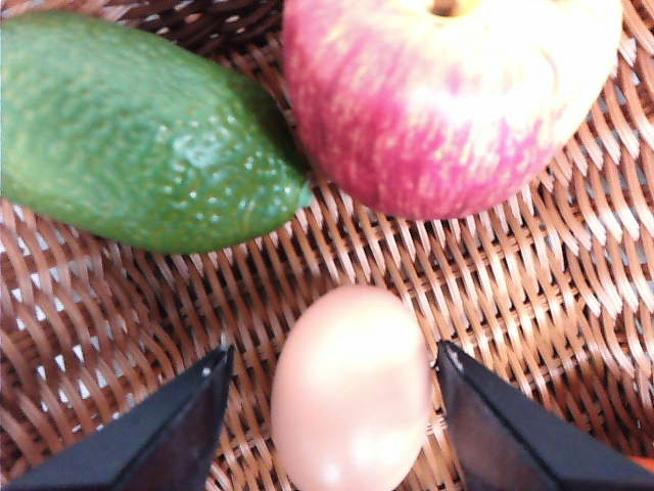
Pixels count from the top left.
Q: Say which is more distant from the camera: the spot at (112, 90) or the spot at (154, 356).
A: the spot at (154, 356)
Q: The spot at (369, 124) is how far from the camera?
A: 3.4in
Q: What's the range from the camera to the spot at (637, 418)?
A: 6.0in
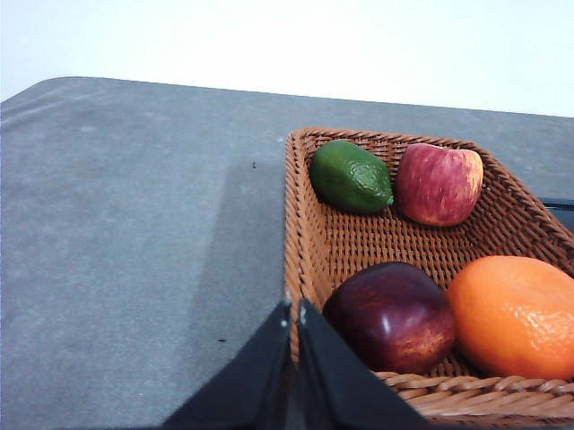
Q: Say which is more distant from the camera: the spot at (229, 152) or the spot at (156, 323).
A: the spot at (229, 152)
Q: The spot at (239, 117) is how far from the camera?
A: 23.3in
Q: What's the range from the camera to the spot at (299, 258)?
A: 9.1in
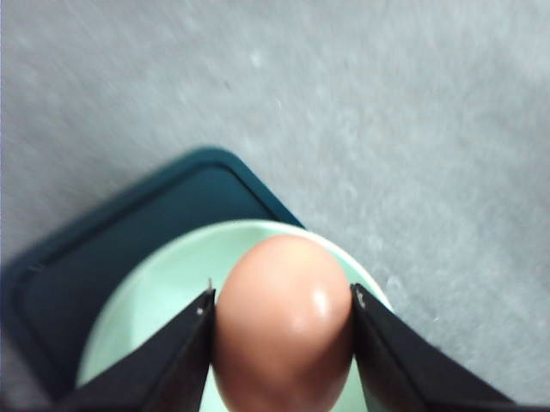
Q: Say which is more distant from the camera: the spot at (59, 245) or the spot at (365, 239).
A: the spot at (365, 239)
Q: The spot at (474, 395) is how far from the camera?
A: 2.8in
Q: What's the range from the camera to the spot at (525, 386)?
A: 9.6in
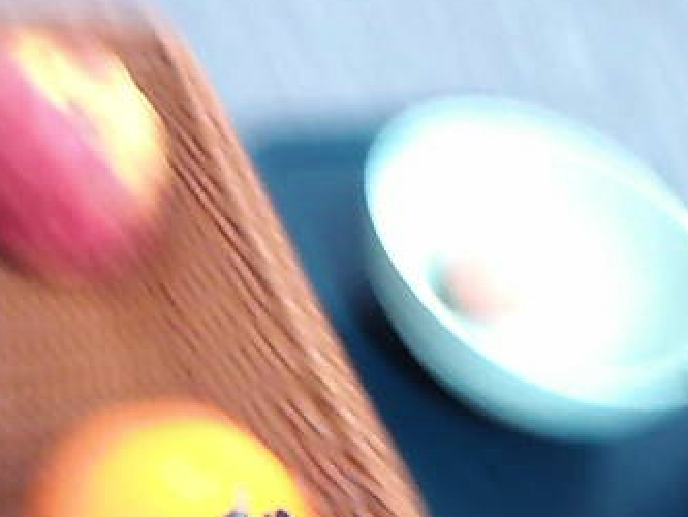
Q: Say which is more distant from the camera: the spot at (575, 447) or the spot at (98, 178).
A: the spot at (575, 447)
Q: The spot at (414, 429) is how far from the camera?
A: 14.1in
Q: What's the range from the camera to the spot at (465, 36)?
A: 22.5in
